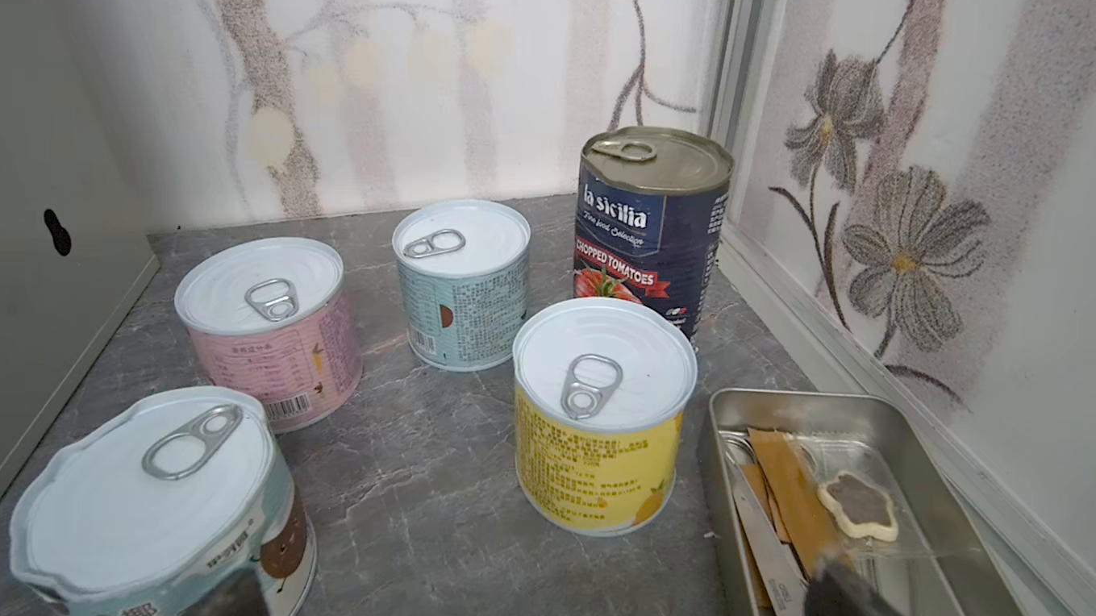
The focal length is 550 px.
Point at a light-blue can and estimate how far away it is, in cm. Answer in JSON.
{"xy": [464, 241], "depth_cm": 29.6}
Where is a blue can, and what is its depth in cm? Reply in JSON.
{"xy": [652, 174], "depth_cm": 25.6}
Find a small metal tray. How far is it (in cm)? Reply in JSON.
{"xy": [931, 574], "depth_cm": 21.3}
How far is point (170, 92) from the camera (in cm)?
42.5
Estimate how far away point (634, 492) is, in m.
0.216
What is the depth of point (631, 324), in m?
0.240
